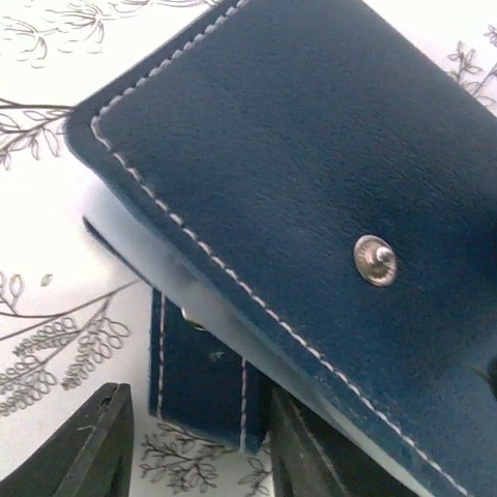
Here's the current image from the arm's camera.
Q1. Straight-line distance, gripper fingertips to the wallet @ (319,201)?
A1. Roughly 2.0 inches.

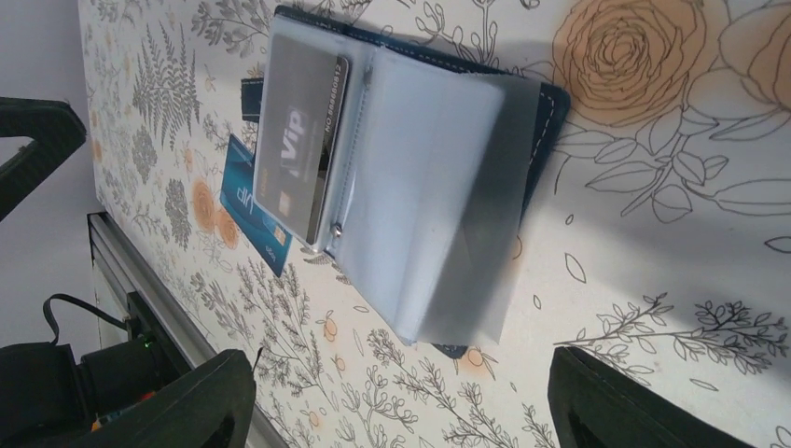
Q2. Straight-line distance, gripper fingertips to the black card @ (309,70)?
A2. Roughly 5.2 inches.

